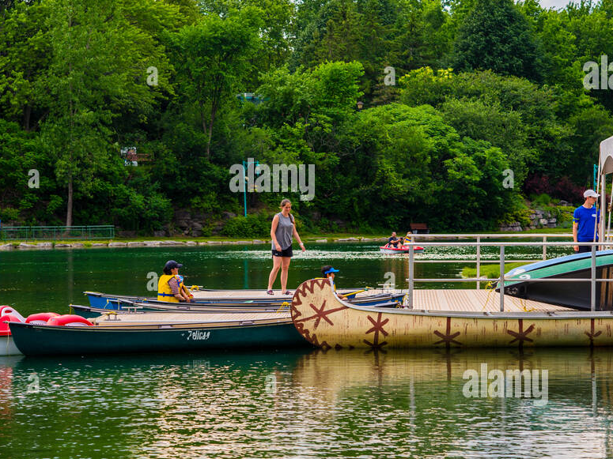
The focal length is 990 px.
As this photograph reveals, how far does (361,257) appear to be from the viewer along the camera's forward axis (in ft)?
170

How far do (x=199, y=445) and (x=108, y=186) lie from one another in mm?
63851

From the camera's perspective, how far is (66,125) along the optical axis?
71284mm

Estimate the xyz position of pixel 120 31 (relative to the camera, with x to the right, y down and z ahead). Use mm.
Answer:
(-14259, -15169, 75361)

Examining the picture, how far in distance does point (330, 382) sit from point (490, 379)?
8.60 ft

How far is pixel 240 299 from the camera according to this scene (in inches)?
919

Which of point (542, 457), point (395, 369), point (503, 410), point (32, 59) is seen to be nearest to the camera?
point (542, 457)

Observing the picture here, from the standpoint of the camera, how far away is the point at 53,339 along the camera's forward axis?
18.7m

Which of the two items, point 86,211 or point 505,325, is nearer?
point 505,325

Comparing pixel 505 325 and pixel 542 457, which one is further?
pixel 505 325

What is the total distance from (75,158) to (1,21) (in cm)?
1283

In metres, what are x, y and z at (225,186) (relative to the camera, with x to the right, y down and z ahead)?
(-6.52, -3.45, 79.72)

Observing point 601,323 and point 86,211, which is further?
point 86,211

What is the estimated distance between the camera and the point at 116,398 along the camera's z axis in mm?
15176

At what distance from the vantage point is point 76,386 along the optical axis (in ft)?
53.4

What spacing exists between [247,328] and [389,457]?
25.8 ft

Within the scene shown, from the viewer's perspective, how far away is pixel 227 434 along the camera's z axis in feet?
41.7

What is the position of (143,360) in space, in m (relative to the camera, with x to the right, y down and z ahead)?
(-3.12, 2.52, 18.92)

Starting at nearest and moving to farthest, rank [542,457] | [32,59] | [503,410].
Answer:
[542,457]
[503,410]
[32,59]

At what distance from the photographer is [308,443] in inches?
480

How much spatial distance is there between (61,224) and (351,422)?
62.6 metres

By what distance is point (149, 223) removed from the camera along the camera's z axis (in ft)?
249

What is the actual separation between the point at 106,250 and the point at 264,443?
49829 millimetres
